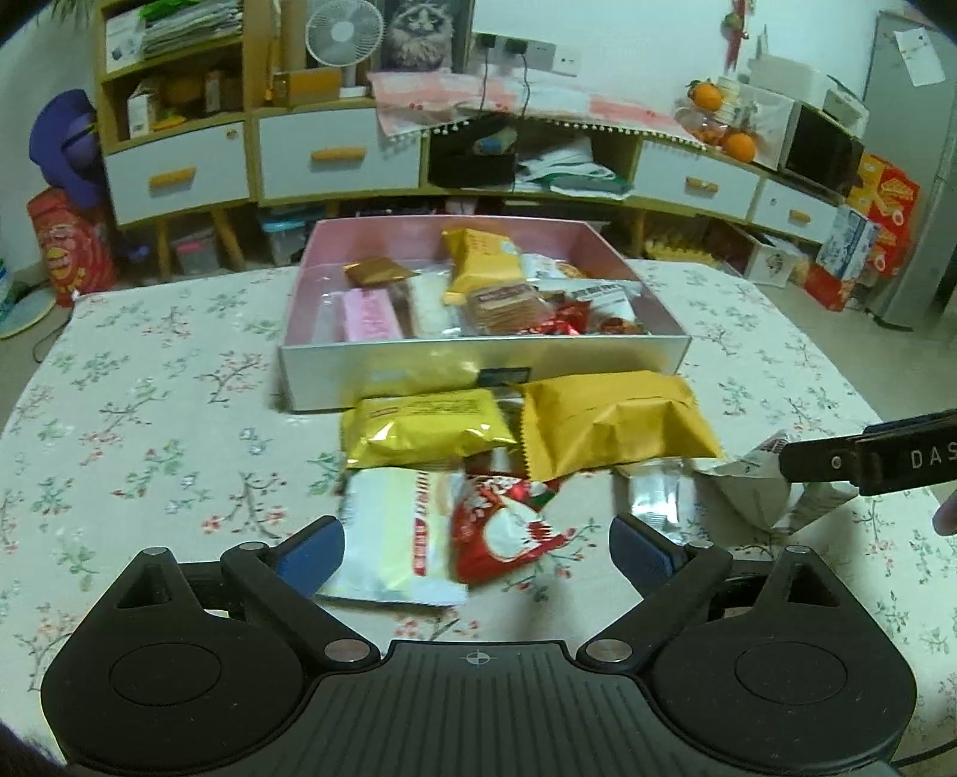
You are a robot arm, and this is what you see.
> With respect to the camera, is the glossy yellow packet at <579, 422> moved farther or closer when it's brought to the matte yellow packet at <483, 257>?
farther
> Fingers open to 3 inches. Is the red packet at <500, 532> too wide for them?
Nope
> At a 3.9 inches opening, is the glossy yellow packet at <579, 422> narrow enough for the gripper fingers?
Yep
